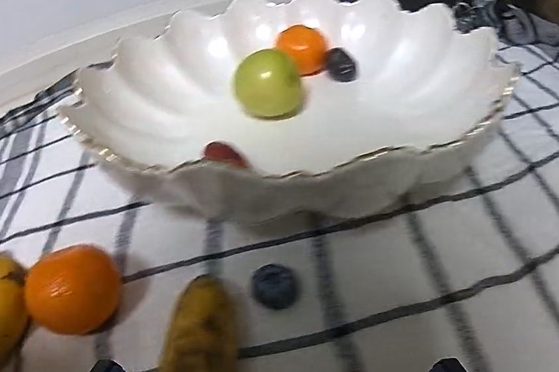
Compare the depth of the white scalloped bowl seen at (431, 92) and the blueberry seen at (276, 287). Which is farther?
The white scalloped bowl is farther.
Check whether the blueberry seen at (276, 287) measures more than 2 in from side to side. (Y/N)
N
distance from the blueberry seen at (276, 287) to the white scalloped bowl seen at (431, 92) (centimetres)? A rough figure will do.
It comes to 20 cm.
